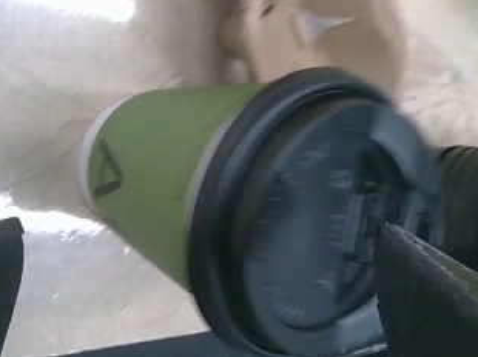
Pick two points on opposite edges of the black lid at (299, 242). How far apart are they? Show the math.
Actual size ≈ 8.4 cm
Opposite edges: (251, 349), (371, 87)
Apparent size = √((371 − 251)² + (349 − 87)²) = 288 px
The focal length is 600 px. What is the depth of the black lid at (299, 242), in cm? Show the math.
Depth = focal length × actual size ÷ apparent size = 600 × 8.4 ÷ 288 = 17.5 cm
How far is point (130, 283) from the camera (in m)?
0.27
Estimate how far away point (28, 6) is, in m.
0.23
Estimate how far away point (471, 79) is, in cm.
43.6
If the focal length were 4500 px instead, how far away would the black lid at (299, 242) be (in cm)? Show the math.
Depth = focal length × actual size ÷ apparent size = 4500 × 8.4 ÷ 288 = 131.2 cm
